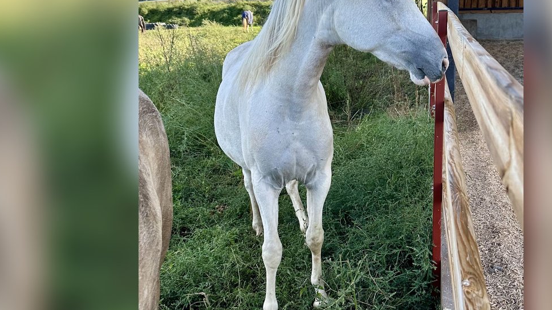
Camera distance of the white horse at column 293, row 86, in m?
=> 2.161 metres or so.
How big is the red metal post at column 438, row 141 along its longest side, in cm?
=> It measures roughly 134.0 centimetres.
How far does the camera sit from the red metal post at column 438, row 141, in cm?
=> 247.8 centimetres or so.
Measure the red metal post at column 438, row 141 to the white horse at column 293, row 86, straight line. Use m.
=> The distance is about 0.776 metres.
